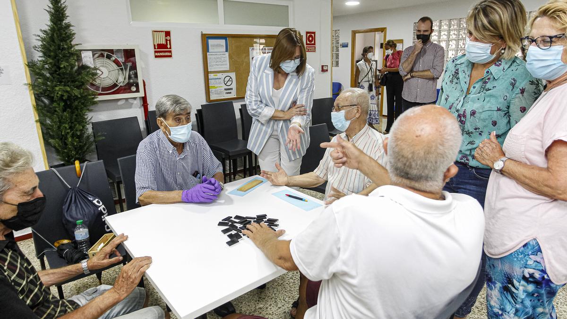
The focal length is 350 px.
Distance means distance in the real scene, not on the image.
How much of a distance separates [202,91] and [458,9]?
18.8ft

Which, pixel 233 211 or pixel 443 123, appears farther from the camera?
pixel 233 211

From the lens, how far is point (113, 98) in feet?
11.8

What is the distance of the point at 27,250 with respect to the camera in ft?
9.59

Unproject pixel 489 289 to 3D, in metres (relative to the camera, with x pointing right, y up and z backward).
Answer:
(0.84, -0.53, -1.42)

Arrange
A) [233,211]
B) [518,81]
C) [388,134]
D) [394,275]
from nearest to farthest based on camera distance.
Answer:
[394,275] < [388,134] < [518,81] < [233,211]

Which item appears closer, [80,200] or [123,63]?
[80,200]

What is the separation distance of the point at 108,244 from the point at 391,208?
1.35m

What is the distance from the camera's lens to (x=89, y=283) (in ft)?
8.01

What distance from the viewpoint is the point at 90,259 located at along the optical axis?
1.62 metres

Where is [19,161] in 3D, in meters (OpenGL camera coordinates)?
(-0.98, -0.01, -1.29)

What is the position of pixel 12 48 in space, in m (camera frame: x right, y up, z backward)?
(-2.19, 0.89, -2.81)

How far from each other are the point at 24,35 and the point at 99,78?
677 millimetres

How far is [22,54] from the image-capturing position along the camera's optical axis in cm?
288

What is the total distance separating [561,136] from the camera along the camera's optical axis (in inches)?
43.4

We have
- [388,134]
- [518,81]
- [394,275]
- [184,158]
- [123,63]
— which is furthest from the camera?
[123,63]

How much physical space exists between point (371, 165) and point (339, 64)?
27.3 feet

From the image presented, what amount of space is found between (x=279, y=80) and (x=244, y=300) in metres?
1.57

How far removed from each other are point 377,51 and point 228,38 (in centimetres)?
618

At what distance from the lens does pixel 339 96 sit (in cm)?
204

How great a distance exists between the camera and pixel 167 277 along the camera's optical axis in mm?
1258

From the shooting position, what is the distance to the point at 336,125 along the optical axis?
2.05 meters

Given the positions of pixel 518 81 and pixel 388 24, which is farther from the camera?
pixel 388 24
